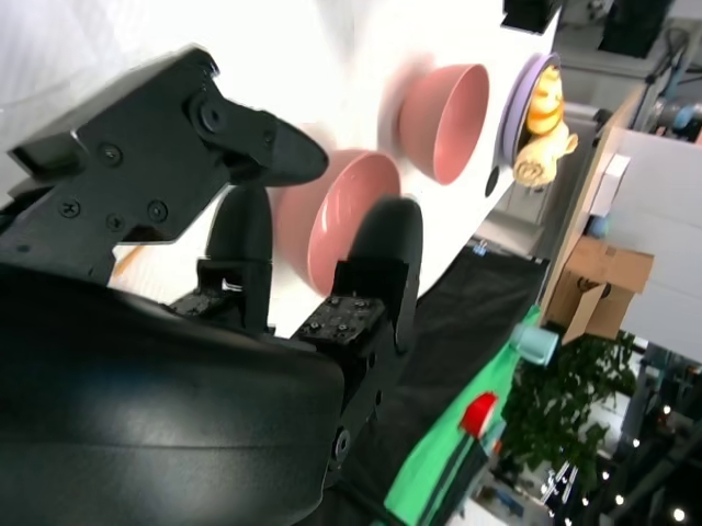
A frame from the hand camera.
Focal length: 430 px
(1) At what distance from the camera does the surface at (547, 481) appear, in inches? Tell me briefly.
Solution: From where the picture was taken, the surface at (547, 481) is about 169.6 inches away.
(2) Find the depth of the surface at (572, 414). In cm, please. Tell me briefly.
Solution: Looking through the camera, the surface at (572, 414) is about 352.4 centimetres away.
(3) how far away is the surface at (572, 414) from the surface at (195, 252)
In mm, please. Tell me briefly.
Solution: From the surface at (195, 252) to the surface at (572, 414) it is 3947 millimetres.
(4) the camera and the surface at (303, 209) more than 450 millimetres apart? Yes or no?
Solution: No.
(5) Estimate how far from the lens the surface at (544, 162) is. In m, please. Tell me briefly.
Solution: The surface at (544, 162) sits 0.665 metres from the camera.
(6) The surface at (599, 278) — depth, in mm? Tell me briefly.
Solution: The distance from the camera to the surface at (599, 278) is 1778 millimetres.
